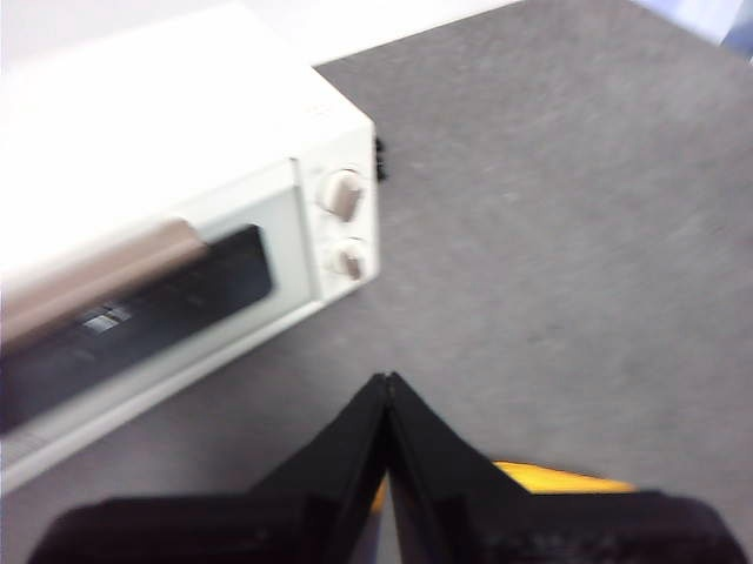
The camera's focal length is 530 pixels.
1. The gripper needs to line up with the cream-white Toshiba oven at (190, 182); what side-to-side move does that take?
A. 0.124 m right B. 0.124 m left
B
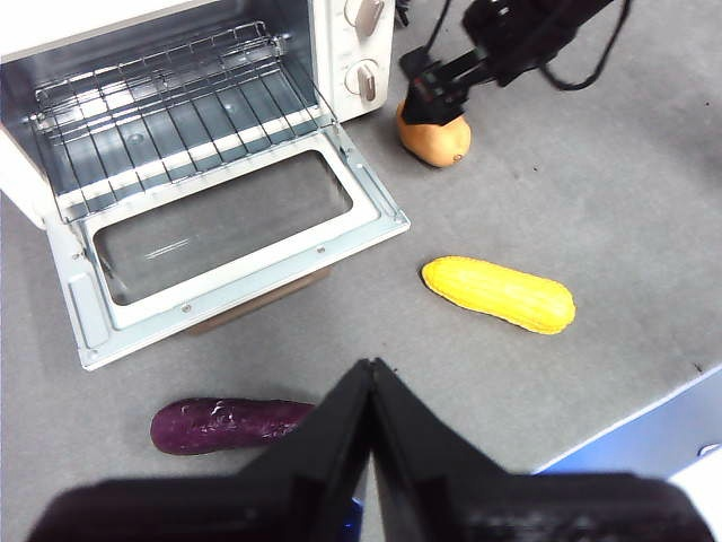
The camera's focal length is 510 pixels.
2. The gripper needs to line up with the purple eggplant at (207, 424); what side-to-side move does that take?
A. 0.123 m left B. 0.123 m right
A
